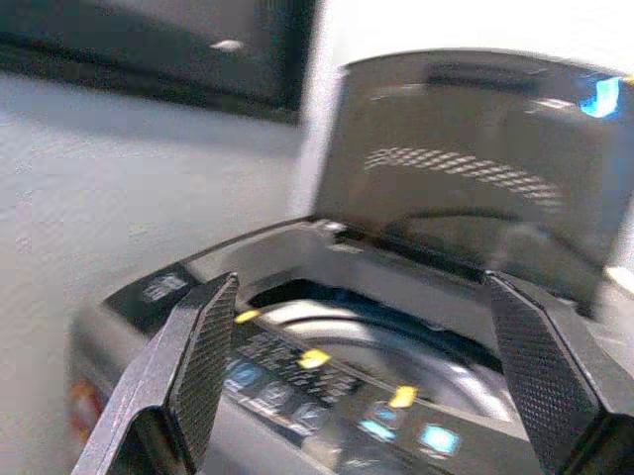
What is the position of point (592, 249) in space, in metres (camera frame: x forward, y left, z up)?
(0.480, -0.331, -0.021)

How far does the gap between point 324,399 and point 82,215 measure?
0.39 meters

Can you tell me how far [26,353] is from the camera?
0.47m

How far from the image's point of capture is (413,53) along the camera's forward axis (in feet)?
1.89

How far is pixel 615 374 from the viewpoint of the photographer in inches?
2.79

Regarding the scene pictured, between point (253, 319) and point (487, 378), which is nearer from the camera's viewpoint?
point (253, 319)

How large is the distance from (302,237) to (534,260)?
0.33 meters

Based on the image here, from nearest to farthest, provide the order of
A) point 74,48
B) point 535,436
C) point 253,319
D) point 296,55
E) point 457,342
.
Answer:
point 535,436 < point 253,319 < point 74,48 < point 457,342 < point 296,55

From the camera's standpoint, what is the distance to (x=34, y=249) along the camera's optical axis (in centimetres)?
45.7

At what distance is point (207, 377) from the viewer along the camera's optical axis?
3.30 inches

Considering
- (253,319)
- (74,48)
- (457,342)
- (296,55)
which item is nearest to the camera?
(253,319)

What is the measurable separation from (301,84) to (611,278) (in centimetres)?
62.1

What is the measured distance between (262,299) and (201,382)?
1.728 ft

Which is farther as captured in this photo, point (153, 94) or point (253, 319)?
point (153, 94)

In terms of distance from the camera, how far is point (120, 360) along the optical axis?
1.057 ft

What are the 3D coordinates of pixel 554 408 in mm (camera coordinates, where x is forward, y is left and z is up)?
(77, -46, -34)

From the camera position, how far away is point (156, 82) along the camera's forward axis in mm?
555

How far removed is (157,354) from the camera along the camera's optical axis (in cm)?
7.6

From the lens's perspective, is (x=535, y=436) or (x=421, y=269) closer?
(x=535, y=436)

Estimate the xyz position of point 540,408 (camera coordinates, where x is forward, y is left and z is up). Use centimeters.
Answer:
(8.2, -4.6, -3.6)

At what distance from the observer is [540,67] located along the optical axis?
0.50 m

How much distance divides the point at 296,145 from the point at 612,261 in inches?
22.80

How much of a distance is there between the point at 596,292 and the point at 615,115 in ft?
0.69
